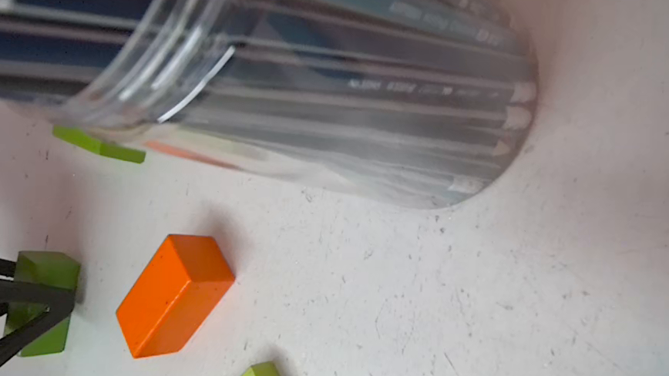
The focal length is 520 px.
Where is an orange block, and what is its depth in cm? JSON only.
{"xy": [186, 279], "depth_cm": 24.9}
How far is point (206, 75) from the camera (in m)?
0.09
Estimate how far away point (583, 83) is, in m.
0.18
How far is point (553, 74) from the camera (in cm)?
18.6
